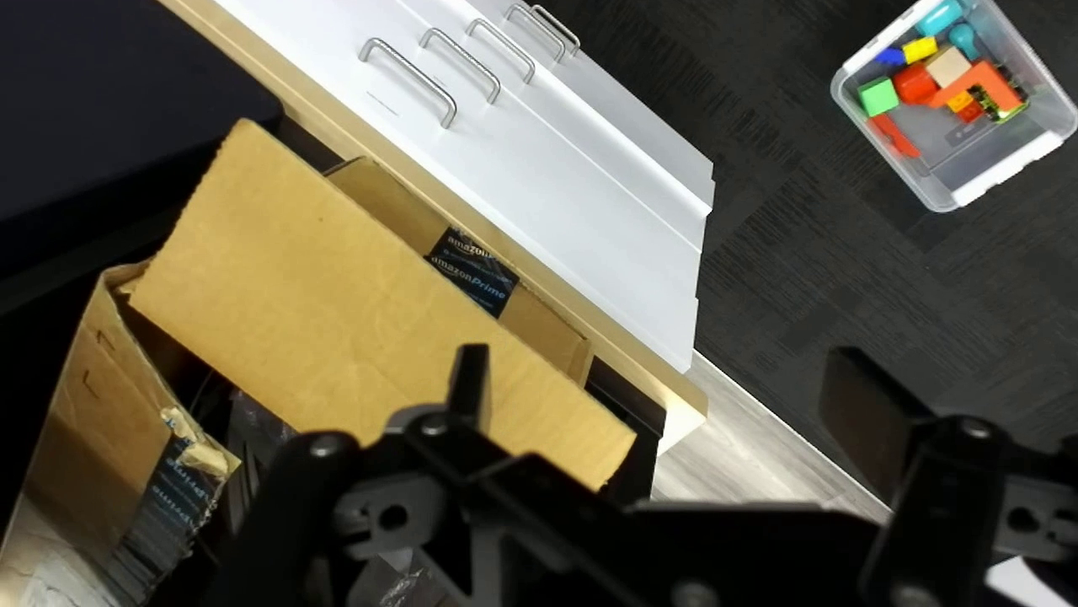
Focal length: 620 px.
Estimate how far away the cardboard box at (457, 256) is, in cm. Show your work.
Physical size ~ 23.4 cm
Endpoints: (346, 164), (590, 367)
Apparent size = sqrt((590 - 346)**2 + (367 - 164)**2) = 317 px
Distance = focal length * physical size / apparent size = 620 * 23.4 / 317 = 45.8 cm
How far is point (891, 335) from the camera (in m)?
1.375
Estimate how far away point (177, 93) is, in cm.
42.0
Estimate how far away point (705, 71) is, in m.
1.240
